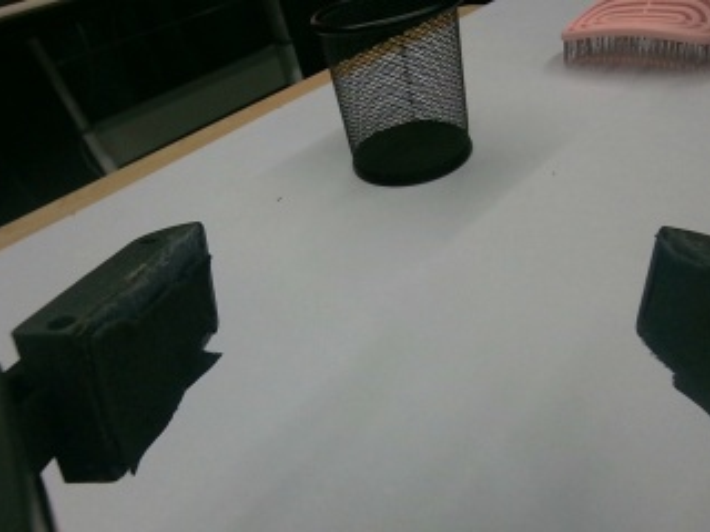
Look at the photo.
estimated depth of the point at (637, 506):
5.3 inches.
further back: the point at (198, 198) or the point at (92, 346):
The point at (198, 198).
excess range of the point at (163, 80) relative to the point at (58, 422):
64.6 inches.
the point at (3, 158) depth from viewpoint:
55.9 inches.
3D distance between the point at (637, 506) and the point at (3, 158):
67.2 inches.
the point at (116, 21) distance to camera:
61.7 inches.
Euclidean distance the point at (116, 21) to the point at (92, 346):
72.3 inches.
